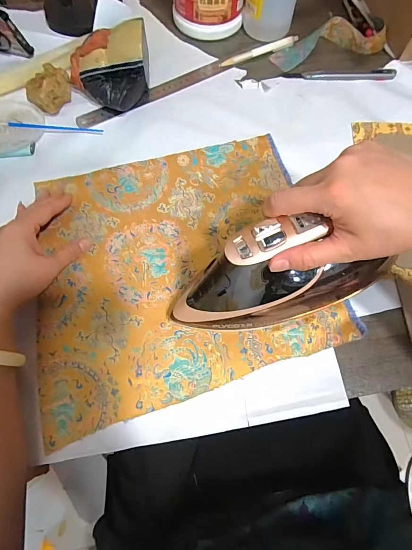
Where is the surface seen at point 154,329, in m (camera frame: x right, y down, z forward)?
(-0.057, 0.060, 0.378)

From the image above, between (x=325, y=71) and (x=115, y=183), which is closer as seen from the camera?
(x=115, y=183)

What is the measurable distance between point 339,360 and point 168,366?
0.18 meters

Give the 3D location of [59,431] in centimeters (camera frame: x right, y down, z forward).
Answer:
(-14.4, 15.3, 33.6)

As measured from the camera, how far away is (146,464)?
407 mm

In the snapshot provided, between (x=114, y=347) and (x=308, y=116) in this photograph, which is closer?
(x=114, y=347)

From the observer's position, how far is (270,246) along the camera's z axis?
0.27 metres

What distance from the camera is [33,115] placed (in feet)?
1.60

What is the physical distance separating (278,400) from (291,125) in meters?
0.37

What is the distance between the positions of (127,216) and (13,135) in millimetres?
197

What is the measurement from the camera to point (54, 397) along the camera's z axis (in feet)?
1.15

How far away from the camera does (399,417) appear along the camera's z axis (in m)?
0.98

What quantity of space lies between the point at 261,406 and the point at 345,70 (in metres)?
0.51

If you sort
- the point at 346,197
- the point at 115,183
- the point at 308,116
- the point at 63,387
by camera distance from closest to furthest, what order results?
the point at 346,197 → the point at 63,387 → the point at 115,183 → the point at 308,116

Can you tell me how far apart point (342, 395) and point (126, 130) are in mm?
431

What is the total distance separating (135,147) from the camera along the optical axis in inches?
18.68

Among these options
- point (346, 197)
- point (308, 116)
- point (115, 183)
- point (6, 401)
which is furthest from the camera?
point (308, 116)

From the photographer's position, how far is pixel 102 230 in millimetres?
423

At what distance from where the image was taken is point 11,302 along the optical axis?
13.11 inches

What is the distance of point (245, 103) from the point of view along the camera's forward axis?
1.651 feet

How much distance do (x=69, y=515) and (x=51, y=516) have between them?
0.140ft

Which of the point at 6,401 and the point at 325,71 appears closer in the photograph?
the point at 6,401

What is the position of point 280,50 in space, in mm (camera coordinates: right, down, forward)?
(119, -356, 546)
